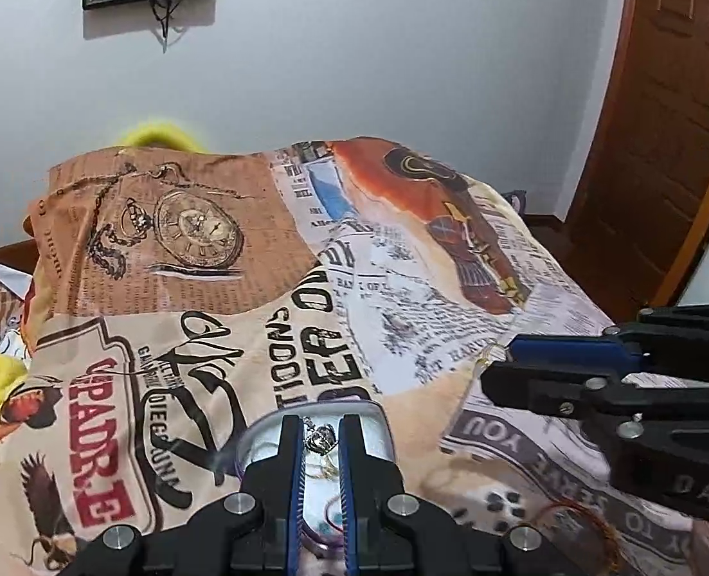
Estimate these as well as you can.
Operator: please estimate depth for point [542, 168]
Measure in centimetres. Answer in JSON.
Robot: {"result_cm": 188.1}
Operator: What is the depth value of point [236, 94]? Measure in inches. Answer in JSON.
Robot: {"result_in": 45.3}
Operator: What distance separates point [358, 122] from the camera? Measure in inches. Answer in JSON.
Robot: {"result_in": 54.7}
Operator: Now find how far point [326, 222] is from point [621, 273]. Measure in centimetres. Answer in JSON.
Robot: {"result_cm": 174.3}
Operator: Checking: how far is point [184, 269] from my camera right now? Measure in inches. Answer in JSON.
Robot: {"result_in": 17.4}
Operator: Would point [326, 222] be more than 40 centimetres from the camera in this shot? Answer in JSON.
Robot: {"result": true}
